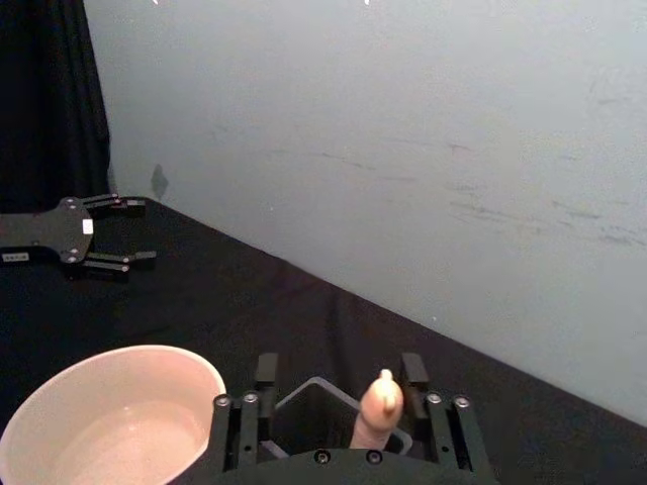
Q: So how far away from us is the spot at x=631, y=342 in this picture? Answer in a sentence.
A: From where the picture was taken, the spot at x=631, y=342 is about 36.1 centimetres away.
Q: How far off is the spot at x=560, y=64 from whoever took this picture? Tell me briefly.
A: The camera depth at the spot at x=560, y=64 is 33.7 centimetres.
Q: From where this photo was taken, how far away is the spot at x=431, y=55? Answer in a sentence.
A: The range from the camera to the spot at x=431, y=55 is 40.4 centimetres.
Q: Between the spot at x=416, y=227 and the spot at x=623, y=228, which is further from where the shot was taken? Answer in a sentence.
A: As for the spot at x=623, y=228 and the spot at x=416, y=227, the farther away is the spot at x=416, y=227.
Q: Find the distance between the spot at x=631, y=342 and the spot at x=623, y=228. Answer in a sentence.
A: The spot at x=631, y=342 and the spot at x=623, y=228 are 10.7 centimetres apart.
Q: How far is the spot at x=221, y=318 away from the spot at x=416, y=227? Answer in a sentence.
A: The real-world distance between the spot at x=221, y=318 and the spot at x=416, y=227 is approximately 25.6 centimetres.
